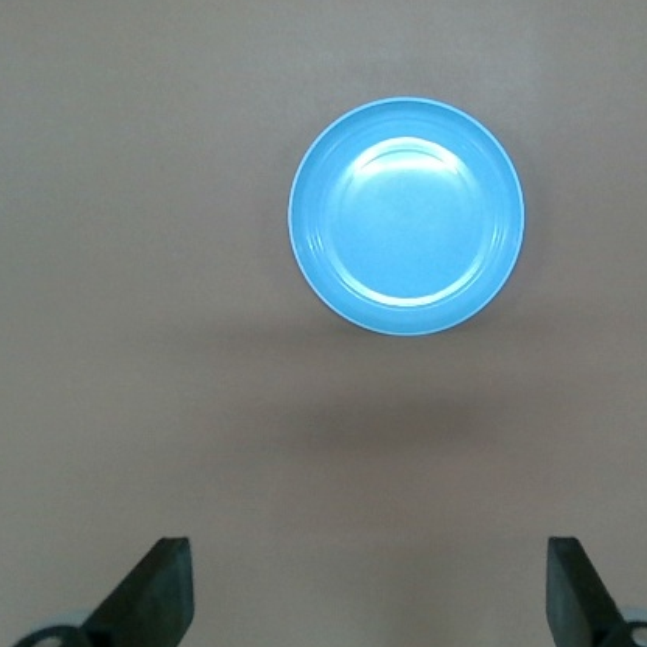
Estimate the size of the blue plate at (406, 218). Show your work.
True size ~ 19.7 cm
Edge pixels: (406, 98), (406, 335)
Size in the image = 335 - 98 = 237 px
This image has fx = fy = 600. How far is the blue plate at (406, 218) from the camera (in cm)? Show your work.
Distance from the camera = focal length * true size / size in the image = 600 * 19.7 / 237 = 49.9 cm
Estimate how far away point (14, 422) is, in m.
0.559
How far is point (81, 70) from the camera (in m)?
0.497
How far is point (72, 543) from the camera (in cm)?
58.7
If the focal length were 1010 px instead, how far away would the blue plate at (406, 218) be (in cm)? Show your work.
Distance from the camera = focal length * true size / size in the image = 1010 * 19.7 / 237 = 84.0 cm
